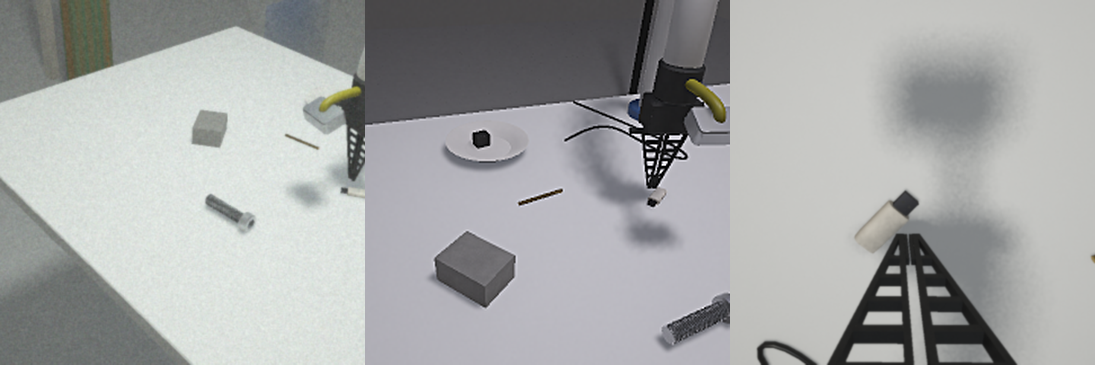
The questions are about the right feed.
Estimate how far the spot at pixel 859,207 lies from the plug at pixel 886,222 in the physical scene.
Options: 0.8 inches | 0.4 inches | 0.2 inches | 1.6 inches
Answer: 0.8 inches
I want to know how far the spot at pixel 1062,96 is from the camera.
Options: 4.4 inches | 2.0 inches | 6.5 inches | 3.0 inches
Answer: 6.5 inches
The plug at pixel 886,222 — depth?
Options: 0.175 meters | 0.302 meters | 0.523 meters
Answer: 0.175 meters
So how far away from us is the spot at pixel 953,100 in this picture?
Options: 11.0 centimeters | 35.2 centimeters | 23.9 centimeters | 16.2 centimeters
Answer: 16.2 centimeters
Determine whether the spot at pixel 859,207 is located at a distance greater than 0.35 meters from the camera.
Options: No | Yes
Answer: No
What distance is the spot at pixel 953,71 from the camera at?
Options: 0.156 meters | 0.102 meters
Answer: 0.156 meters
